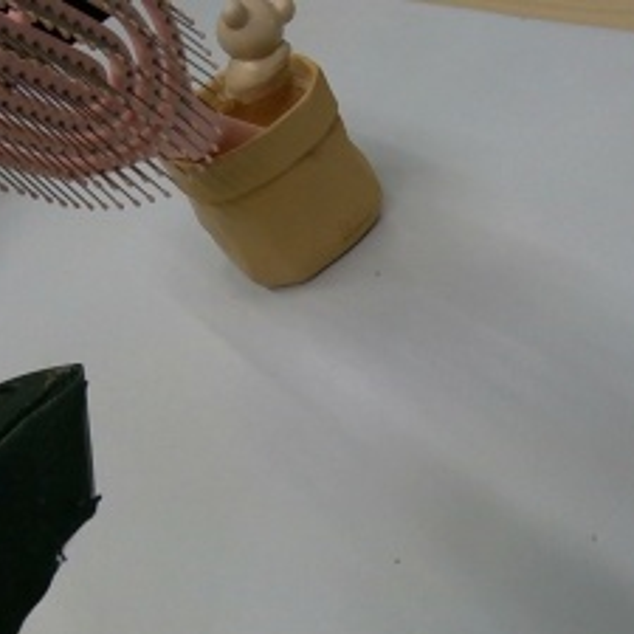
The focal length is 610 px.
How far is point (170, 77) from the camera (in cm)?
19.6
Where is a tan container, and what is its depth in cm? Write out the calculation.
Position in the image: (283, 195)
Endpoints: (223, 247), (346, 130)
Apparent size = √((346 - 223)² + (247 - 130)²) = 170 px
True size ≈ 7.2 cm
Depth = focal length × true size / apparent size = 610 × 7.2 / 170 = 25.8 cm
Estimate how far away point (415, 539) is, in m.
0.202
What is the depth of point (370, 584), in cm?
19.8
